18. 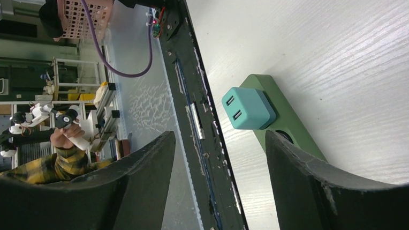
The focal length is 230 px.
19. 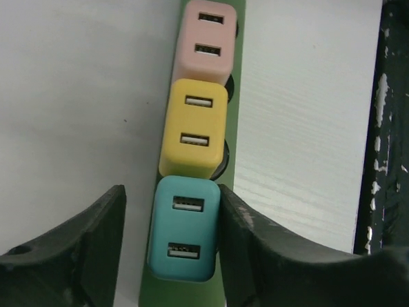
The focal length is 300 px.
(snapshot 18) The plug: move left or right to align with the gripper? Left.
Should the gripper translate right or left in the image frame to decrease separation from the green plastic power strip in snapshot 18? Right.
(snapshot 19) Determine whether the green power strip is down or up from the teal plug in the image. Down.
